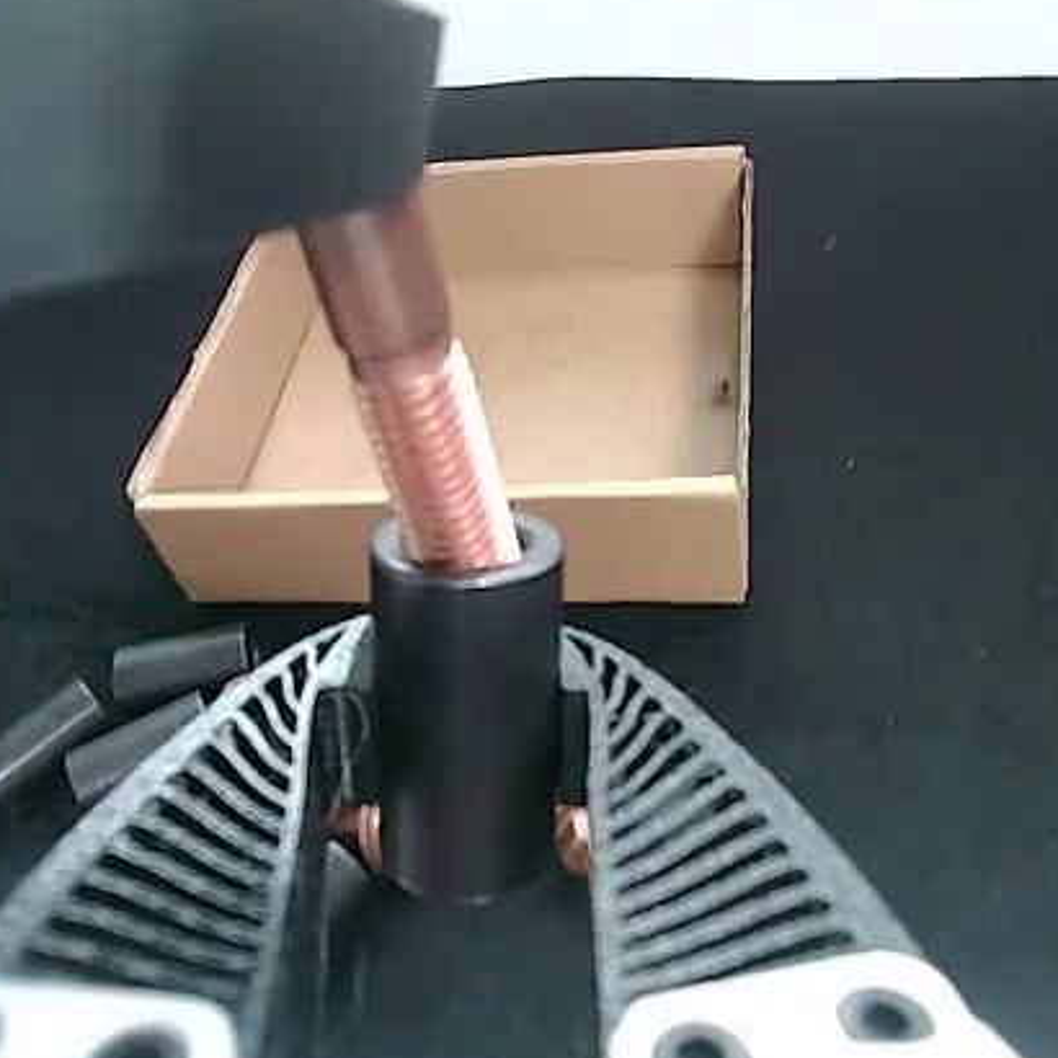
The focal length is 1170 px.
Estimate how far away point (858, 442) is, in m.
0.35
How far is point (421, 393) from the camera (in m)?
0.10
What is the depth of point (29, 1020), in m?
0.07
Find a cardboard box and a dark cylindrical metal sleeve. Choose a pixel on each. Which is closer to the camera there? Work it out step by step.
Cardboard box: pixel (599, 269), depth ≈ 42.1 cm
Dark cylindrical metal sleeve: pixel (468, 710), depth ≈ 11.4 cm
Depths: 11.4 < 42.1
Closer to the camera: dark cylindrical metal sleeve
